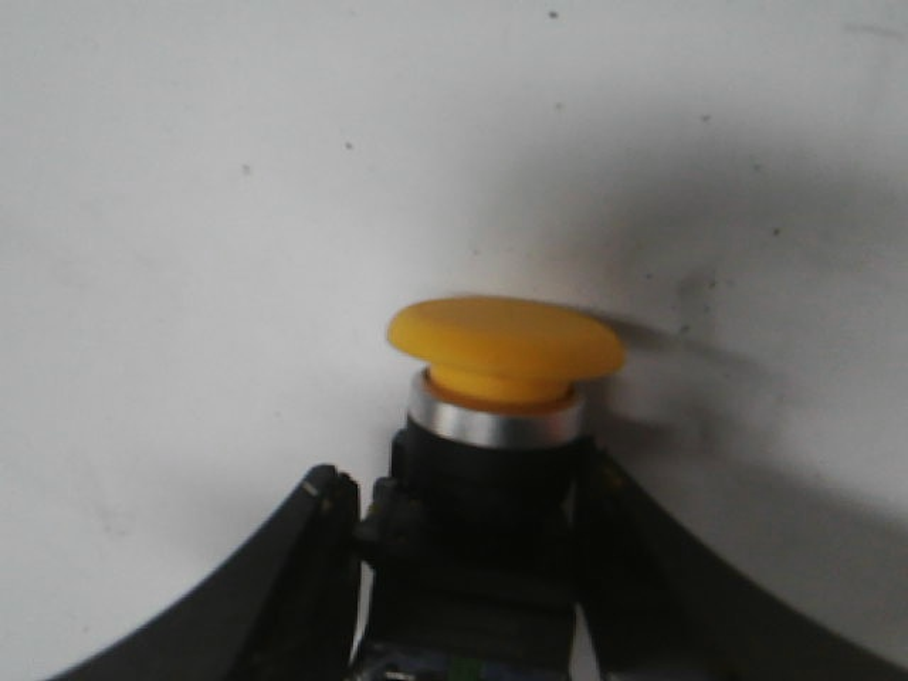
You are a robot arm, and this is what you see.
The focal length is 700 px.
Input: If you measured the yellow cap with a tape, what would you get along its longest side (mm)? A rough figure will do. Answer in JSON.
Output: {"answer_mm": 36}
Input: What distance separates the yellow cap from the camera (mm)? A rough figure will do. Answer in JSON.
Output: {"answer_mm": 99}
